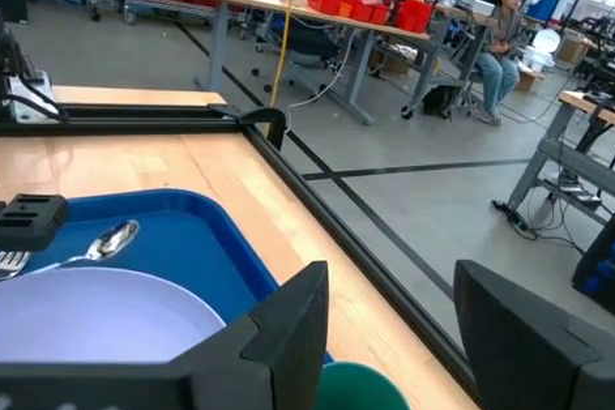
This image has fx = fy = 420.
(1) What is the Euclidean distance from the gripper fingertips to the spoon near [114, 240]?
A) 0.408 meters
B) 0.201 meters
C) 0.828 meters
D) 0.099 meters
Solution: A
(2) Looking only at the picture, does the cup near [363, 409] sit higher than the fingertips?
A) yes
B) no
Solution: B
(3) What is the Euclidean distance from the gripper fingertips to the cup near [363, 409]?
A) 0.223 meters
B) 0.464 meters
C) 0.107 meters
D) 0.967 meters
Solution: A
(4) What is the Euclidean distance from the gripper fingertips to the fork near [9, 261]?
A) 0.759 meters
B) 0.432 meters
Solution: B
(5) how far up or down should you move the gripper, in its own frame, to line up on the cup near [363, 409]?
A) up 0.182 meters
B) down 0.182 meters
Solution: B
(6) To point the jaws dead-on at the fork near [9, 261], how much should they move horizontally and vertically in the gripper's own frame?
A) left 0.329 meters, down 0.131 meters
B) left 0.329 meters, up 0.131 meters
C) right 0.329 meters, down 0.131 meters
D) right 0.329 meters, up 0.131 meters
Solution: A
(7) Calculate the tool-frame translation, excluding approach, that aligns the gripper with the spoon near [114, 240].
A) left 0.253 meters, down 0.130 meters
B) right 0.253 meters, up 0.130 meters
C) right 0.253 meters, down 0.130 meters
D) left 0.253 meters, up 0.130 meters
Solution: A
